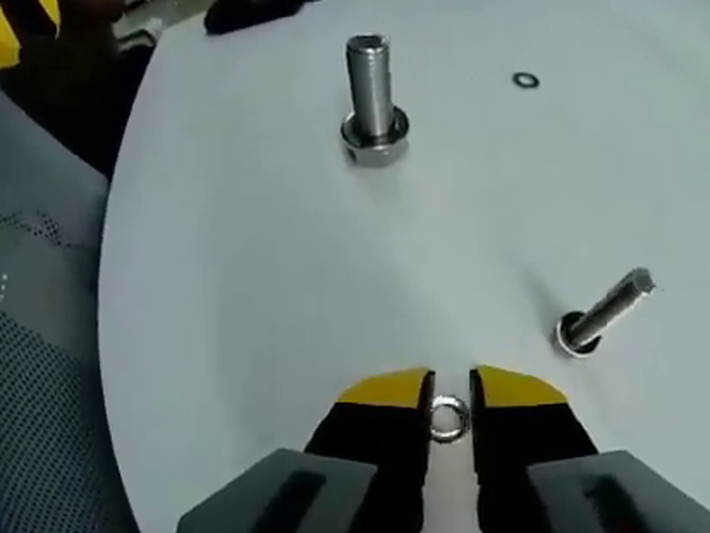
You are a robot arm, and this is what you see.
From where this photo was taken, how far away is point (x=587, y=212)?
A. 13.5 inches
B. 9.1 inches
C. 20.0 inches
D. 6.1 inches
D
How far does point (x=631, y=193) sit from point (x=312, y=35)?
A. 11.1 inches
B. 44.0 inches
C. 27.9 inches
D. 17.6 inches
A
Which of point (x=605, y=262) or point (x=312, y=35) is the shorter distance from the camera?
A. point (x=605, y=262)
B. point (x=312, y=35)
A
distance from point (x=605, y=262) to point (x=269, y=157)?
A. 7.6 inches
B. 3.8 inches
A
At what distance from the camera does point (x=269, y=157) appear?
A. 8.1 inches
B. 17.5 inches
A
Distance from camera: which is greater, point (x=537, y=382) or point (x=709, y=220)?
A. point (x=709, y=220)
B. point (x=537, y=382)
A
